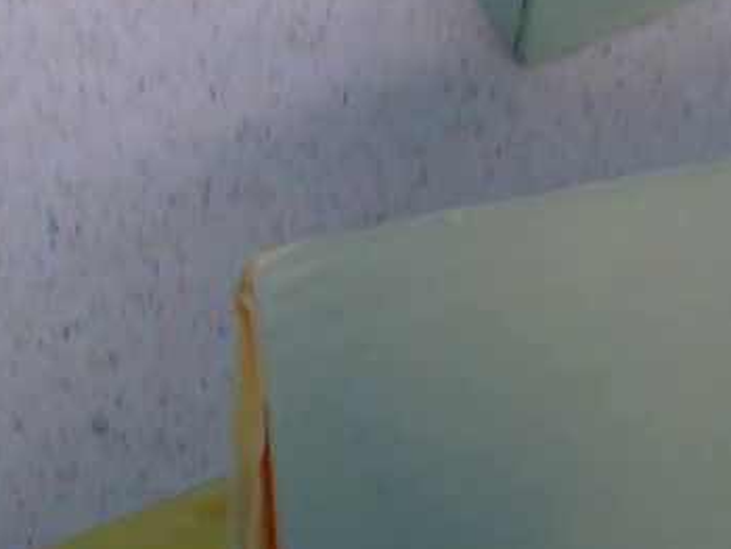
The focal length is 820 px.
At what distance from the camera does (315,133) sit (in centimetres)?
28.5

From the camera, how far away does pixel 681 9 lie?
29.6cm

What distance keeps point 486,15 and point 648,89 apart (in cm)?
6.3

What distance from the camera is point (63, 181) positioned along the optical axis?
28.4 centimetres

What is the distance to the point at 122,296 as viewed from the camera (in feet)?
0.875

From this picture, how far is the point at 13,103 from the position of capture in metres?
0.297

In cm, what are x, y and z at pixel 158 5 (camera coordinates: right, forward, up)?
(-8.2, 31.0, 10.6)

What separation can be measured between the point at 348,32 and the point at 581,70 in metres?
0.085

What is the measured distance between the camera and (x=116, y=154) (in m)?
0.287

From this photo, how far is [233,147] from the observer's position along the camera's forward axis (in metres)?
0.285

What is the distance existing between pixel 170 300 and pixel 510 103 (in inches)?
5.30

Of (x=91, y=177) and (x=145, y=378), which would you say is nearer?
(x=145, y=378)

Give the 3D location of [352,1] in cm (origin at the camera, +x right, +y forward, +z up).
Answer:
(-0.5, 30.5, 10.5)

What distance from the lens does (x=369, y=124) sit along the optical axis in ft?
0.936

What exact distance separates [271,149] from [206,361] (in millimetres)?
78

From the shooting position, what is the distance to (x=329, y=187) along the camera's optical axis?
0.909 ft

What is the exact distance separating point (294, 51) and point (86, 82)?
3.14 inches

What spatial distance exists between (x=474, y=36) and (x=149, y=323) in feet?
0.506

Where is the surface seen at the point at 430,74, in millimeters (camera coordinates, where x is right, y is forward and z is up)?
(23, 292, 72)
